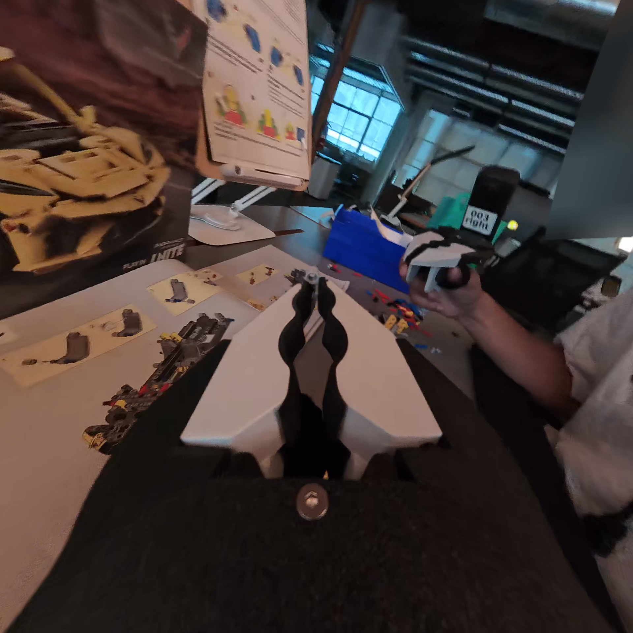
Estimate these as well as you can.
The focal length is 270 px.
<question>Give me the range from the camera to point <165, 40>. In inches, please. Tell me briefly.</question>
<answer>Maybe 9.1 inches.</answer>
<question>Give me the range from the camera to point <324, 141>. In inches, please. Tell me briefly.</question>
<answer>Maybe 169.4 inches.</answer>
<question>Give me the range from the camera to point <234, 23>. In inches, please. Tell me briefly.</question>
<answer>Maybe 14.6 inches.</answer>
<question>Give me the range from the camera to point <572, 387>. In inches, please. Tell me briefly.</question>
<answer>Maybe 16.1 inches.</answer>
<question>Give me the range from the camera to point <256, 386>. In inches, please. Tell me briefly.</question>
<answer>Maybe 3.1 inches.</answer>
<question>Give me the range from the camera to point <258, 347>. In inches, please. Tell me briefly.</question>
<answer>Maybe 3.6 inches.</answer>
<question>In this picture, how far from the camera is point <564, 94>? In inches, please. Tell me briefly.</question>
<answer>The depth is 153.8 inches.</answer>
